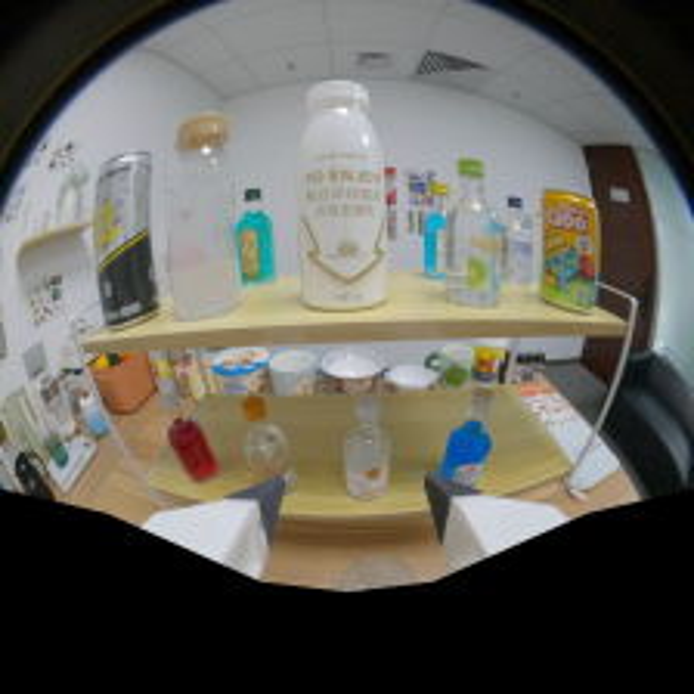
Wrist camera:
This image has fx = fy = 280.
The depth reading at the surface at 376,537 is 31.1 centimetres.
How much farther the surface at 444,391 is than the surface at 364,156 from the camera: 25.6 centimetres.
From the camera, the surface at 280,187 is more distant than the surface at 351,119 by 154.4 centimetres.
